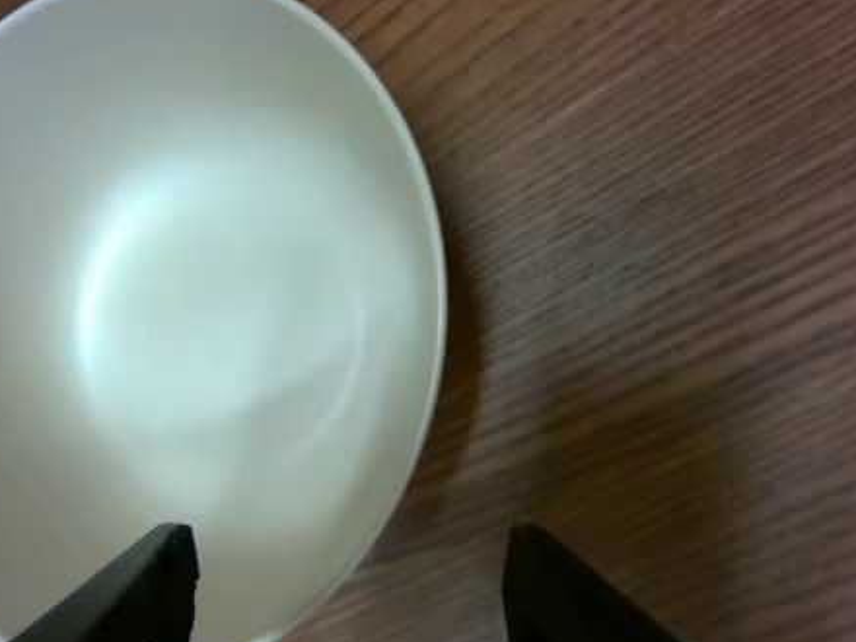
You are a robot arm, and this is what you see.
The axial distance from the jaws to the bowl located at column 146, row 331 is 12 cm.
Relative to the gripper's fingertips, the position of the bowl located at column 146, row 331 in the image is higher.
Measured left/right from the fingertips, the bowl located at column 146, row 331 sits 7 cm left.
